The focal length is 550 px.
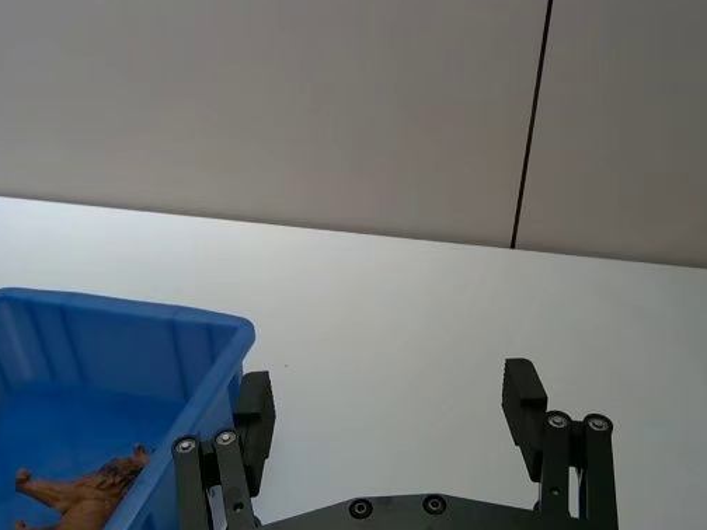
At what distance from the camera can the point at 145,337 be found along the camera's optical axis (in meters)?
0.35

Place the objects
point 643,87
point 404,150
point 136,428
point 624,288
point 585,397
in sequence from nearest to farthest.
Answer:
point 136,428, point 585,397, point 643,87, point 624,288, point 404,150

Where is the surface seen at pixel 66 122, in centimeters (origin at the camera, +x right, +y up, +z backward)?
(-30.9, 15.4, -59.6)

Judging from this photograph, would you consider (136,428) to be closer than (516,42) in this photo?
Yes

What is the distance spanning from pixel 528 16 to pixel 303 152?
0.24 meters

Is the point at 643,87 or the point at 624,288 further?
the point at 624,288

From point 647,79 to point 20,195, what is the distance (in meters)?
0.68

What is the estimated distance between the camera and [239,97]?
543 millimetres

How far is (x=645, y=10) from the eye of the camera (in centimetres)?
42.9

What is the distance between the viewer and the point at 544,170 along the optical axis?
517 mm

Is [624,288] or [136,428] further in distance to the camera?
[624,288]

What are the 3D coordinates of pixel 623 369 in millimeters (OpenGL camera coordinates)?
(200, -77, -404)

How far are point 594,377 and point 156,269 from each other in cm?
38.6

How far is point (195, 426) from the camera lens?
0.27 m

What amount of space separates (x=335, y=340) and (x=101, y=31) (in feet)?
1.25

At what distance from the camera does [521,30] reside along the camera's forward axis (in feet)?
1.50

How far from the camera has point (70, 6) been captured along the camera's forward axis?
1.729ft

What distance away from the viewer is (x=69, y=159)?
620mm

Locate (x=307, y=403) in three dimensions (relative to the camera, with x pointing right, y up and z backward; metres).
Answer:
(-0.030, -0.093, -0.378)

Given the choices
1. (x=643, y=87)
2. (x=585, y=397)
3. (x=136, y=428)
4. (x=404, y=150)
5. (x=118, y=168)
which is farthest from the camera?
(x=118, y=168)

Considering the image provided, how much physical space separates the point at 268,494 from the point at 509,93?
38.1 centimetres

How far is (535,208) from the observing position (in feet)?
1.77

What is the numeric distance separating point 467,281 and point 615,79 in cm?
21.7
